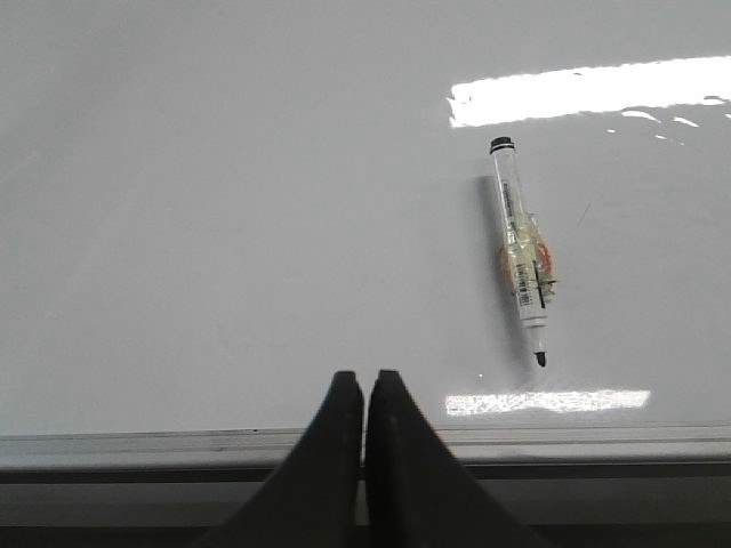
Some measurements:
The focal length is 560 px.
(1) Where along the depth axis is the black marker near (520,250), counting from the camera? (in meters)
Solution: 0.322
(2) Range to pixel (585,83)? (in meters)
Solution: 0.384
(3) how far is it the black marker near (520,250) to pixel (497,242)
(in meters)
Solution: 0.028
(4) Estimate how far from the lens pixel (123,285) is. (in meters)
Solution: 0.355
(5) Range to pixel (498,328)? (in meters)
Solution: 0.331
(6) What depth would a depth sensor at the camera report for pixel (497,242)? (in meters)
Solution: 0.349
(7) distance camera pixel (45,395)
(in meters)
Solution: 0.336
